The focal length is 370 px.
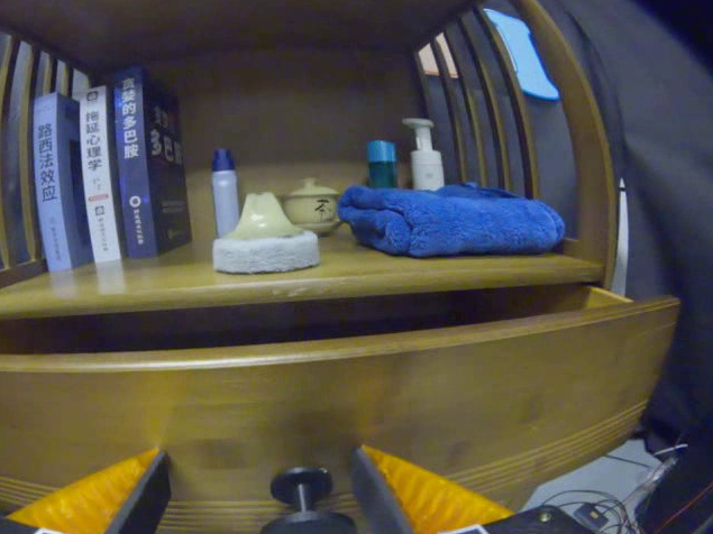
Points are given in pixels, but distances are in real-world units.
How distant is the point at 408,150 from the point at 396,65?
18.4 cm

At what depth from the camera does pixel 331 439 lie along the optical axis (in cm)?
13.7

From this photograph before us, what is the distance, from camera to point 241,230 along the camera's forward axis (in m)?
0.23

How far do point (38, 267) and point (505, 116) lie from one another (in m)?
0.57

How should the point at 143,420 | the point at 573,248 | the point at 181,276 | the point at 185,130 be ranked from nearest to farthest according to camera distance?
the point at 143,420, the point at 181,276, the point at 573,248, the point at 185,130

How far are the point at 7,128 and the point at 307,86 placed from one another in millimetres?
427

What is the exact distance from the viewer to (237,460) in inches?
5.04

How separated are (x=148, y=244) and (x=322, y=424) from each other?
31.6 centimetres

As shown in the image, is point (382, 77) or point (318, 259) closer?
point (318, 259)

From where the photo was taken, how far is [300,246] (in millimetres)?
231

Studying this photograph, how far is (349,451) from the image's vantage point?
0.14 meters

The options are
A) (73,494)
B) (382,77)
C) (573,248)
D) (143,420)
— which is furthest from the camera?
(382,77)

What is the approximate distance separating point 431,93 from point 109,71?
1.703 ft

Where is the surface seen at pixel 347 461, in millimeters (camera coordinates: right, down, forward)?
(0, 97, 141)

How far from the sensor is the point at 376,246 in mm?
316

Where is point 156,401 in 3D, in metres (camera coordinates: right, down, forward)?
(-0.075, 0.059, 0.117)

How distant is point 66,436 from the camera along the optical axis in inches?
4.22

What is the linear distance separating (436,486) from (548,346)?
98 mm

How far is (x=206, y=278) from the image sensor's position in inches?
8.52

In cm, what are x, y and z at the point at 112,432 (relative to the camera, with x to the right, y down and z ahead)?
(-9.9, 7.8, 11.3)

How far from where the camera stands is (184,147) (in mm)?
486

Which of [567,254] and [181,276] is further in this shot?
[567,254]

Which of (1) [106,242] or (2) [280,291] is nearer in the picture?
(2) [280,291]
